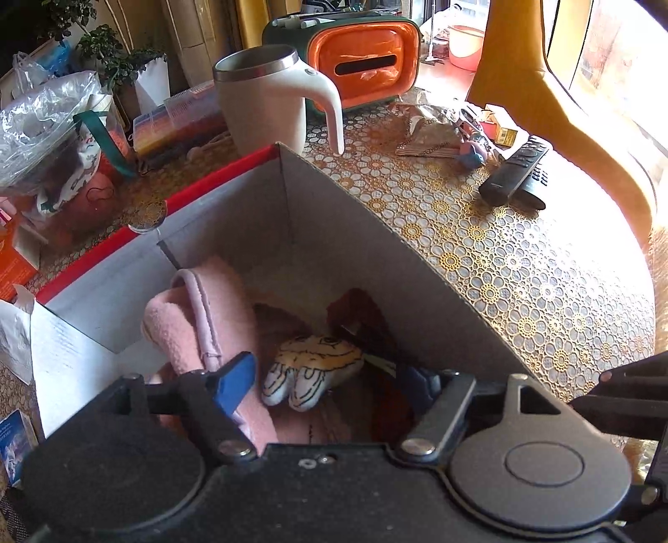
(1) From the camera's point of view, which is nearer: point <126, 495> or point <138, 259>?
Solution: point <126, 495>
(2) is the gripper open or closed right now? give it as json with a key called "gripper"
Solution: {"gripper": "open"}
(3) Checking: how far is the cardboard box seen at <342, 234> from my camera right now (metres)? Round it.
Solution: 0.19
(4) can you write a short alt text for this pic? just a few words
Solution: gripper reaching into an open box on a cluttered table
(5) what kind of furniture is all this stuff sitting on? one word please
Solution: table
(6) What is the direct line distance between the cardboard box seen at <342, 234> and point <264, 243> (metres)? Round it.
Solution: 0.08
